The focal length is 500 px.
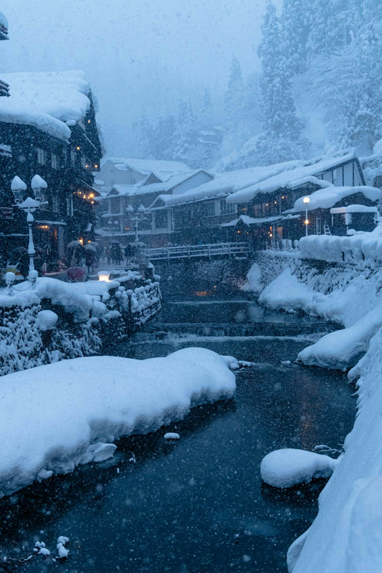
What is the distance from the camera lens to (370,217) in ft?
102

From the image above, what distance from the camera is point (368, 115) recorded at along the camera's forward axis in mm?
48146

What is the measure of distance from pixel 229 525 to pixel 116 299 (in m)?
14.2

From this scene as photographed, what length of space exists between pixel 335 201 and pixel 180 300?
11296 millimetres

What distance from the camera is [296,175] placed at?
121ft

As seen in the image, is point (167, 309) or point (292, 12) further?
point (292, 12)

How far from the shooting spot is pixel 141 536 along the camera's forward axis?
278 inches

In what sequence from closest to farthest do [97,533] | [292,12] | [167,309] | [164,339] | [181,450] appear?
[97,533], [181,450], [164,339], [167,309], [292,12]

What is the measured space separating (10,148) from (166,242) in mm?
26726

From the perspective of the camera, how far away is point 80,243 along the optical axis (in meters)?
30.1

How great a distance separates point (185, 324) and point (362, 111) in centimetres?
3511

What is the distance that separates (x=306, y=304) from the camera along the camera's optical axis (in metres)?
24.9

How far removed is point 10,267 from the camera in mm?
20972

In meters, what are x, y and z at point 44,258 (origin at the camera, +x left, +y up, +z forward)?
(8.17, 1.54, 27.64)

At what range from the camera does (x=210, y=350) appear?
49.8 ft

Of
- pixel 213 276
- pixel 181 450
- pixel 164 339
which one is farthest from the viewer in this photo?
pixel 213 276

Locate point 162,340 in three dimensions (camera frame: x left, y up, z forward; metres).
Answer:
(1.12, -2.10, 19.34)

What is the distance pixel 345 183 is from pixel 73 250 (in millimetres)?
19544

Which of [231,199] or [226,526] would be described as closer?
[226,526]

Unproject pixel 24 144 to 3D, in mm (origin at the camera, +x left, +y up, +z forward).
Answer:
(8917, 7599, 26362)

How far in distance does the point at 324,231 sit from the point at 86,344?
67.5ft

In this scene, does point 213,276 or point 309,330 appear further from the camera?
point 213,276

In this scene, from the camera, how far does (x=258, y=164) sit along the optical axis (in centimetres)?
6075
